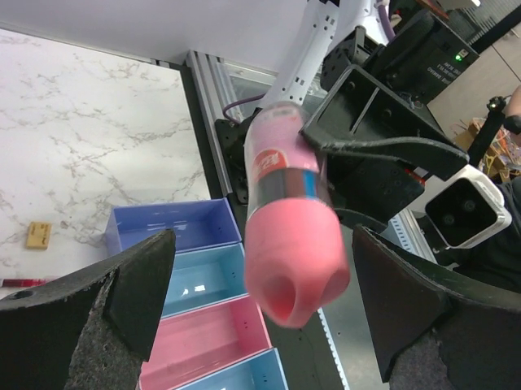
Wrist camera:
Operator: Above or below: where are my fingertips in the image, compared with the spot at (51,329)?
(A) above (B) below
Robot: (A)
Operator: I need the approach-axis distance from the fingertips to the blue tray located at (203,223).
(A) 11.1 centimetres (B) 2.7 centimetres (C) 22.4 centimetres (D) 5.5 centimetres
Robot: (C)
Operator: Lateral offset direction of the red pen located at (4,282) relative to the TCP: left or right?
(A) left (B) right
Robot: (A)
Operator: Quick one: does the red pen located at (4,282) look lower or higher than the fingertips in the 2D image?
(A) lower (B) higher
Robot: (A)
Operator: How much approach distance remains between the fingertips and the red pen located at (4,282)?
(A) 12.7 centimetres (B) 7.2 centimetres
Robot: (B)
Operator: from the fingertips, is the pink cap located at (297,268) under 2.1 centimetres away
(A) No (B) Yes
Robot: (A)
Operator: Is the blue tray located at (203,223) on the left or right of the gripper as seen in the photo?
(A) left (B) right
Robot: (A)
